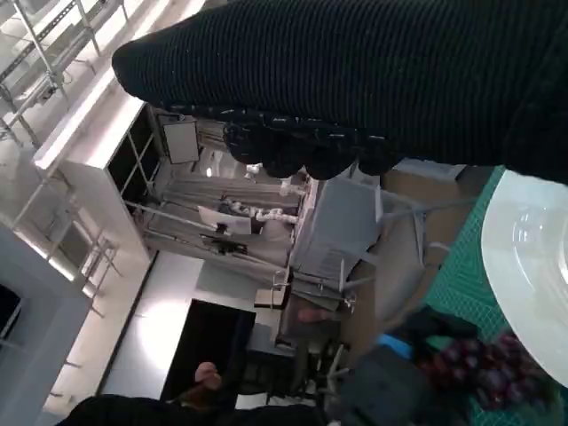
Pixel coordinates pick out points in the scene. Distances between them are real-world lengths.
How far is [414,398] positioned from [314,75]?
0.245 metres

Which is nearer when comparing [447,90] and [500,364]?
[447,90]

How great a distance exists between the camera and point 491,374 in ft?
0.942

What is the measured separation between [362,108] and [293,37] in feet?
0.067

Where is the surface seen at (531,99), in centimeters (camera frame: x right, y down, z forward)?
(4.3, -2.0, 6.2)

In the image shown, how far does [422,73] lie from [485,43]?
0.011 m

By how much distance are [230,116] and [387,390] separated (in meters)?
0.240

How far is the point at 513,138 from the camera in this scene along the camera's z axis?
6.7 centimetres

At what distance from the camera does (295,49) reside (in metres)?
0.074

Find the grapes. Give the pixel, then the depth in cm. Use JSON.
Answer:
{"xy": [479, 367], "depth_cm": 29.0}

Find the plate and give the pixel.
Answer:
(532, 253)

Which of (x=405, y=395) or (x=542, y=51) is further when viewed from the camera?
(x=405, y=395)

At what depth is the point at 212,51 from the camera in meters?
0.079

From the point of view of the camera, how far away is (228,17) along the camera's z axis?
0.081 meters

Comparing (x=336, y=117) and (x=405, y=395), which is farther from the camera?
(x=405, y=395)

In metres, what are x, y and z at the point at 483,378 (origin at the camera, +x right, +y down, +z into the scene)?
(0.162, 0.135, 0.288)

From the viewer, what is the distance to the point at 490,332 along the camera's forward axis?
0.403 meters

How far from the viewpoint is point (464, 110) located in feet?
0.221

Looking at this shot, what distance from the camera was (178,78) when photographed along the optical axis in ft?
0.272
